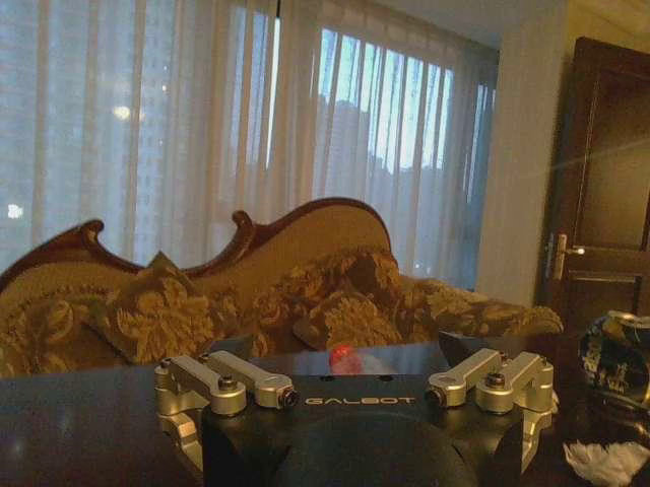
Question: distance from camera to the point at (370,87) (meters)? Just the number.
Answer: 2.67

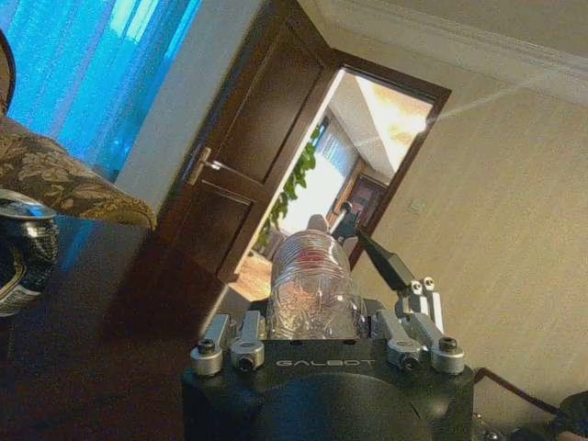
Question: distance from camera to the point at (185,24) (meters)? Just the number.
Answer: 2.74

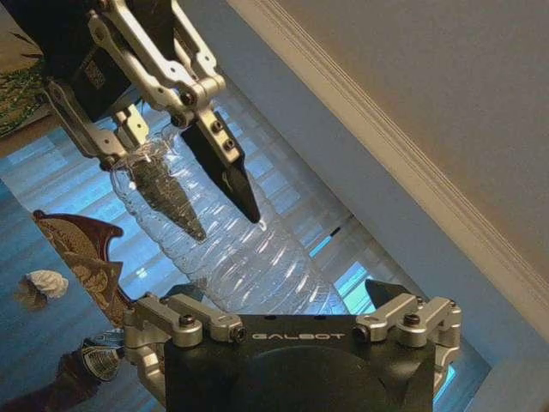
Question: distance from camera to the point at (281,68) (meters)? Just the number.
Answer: 2.16

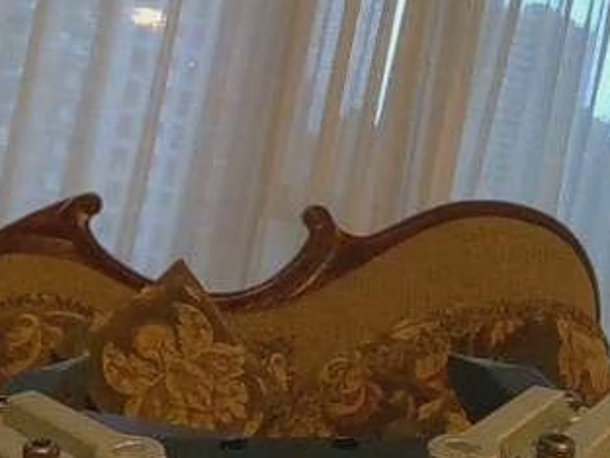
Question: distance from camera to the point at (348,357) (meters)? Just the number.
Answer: 1.71

